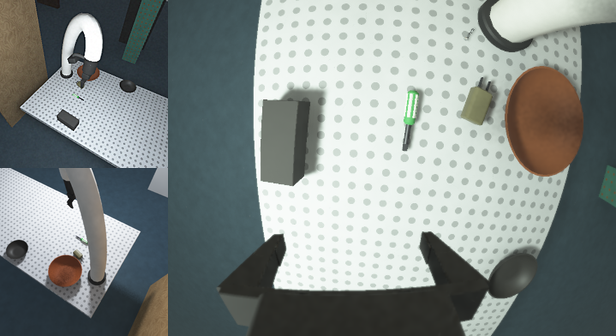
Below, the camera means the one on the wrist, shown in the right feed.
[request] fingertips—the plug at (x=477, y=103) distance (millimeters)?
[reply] That's about 253mm.
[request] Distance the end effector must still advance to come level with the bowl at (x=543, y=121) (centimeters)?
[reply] About 18.2cm, forward only.
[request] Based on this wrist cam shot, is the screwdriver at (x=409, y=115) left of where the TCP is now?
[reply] Nope
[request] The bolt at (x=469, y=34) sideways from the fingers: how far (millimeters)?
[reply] About 163mm to the right, I think.
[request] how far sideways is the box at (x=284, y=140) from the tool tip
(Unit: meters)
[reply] About 0.087m to the left.
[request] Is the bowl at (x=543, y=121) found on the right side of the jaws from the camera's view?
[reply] Yep
